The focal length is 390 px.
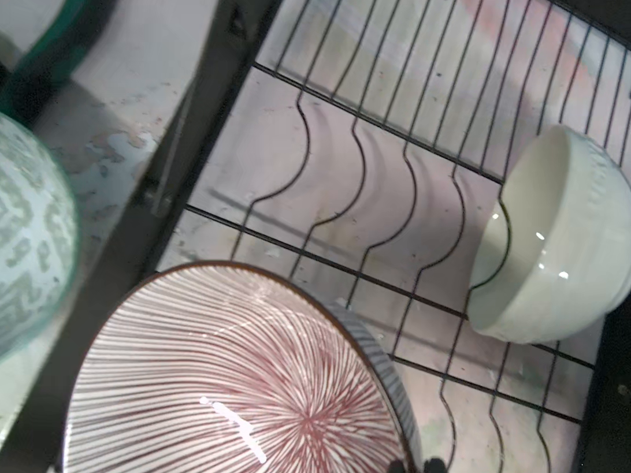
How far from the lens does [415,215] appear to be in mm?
258

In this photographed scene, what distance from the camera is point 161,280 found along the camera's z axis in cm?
12.2

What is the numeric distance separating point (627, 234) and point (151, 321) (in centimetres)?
19.0

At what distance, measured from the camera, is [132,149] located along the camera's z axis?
269 mm

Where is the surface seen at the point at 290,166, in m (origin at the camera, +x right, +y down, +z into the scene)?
(-0.012, -0.041, 0.265)

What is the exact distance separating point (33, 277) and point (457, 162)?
9.21 inches

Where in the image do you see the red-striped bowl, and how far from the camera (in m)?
(233, 421), 0.151 m

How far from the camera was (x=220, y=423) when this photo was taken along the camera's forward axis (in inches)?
5.94

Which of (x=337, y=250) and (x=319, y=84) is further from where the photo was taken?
(x=319, y=84)

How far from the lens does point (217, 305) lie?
0.14 m

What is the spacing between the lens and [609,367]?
211mm

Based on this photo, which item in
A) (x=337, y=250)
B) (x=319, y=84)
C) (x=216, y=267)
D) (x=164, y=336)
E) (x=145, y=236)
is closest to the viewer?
(x=216, y=267)

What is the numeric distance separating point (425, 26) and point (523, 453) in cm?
29.4

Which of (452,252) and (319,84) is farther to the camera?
(319,84)

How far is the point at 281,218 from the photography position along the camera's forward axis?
10.19 inches

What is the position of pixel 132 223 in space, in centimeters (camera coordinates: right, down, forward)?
(-7.8, -0.4, 20.3)

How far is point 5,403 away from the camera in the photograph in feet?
0.81

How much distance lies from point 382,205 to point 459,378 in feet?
0.39
